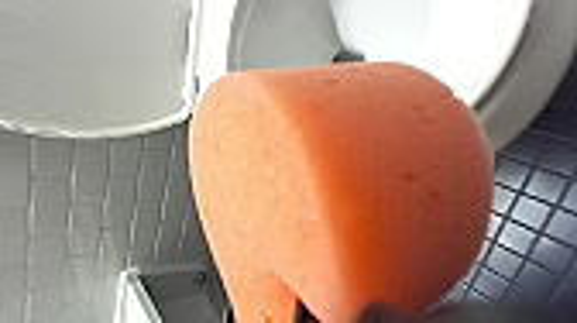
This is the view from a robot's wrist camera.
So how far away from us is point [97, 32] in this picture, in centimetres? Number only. 46.3
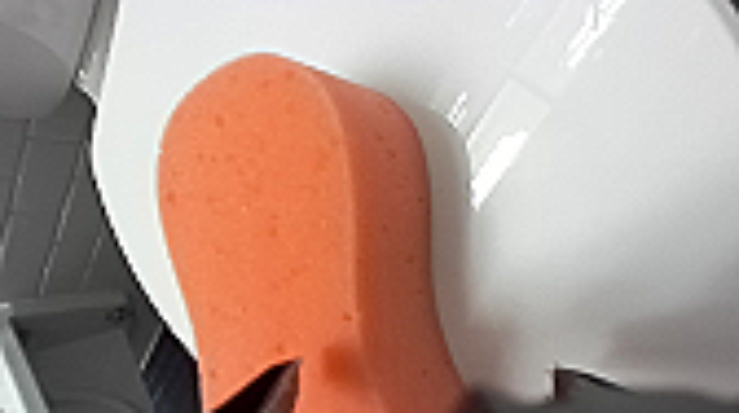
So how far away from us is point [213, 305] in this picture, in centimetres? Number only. 16.8
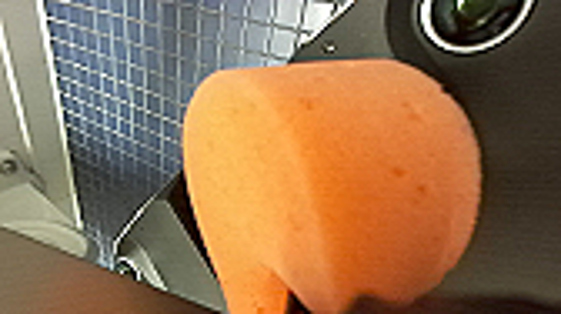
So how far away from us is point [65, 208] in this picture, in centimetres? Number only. 107.7
